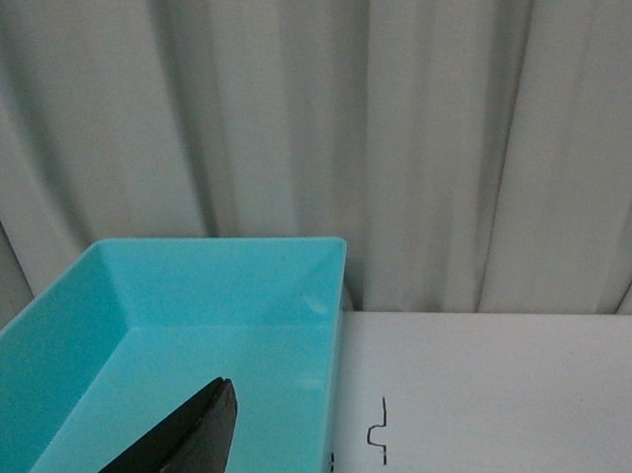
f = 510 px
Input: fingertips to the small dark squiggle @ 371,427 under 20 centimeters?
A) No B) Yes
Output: A)
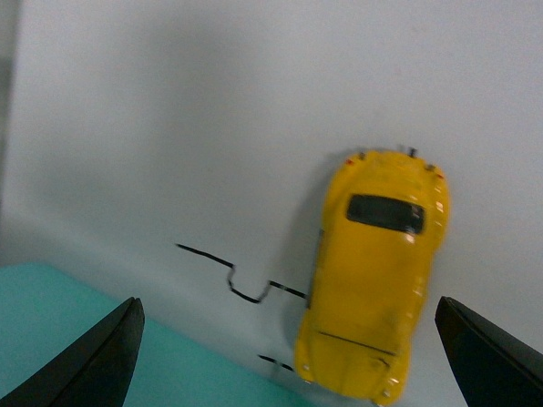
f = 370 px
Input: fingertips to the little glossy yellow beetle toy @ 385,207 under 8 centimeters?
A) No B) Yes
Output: B)
